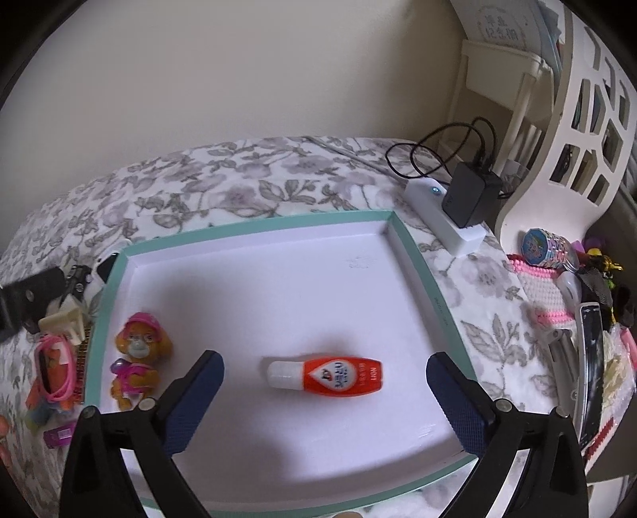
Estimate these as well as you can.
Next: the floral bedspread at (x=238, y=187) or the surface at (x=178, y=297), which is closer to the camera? surface at (x=178, y=297)
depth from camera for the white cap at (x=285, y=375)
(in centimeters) 14.7
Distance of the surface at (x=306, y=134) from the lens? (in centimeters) 44.1
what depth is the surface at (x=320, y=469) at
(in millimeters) 126
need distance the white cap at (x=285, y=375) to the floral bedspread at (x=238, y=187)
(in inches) 10.1
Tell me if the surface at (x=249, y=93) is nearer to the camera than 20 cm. no
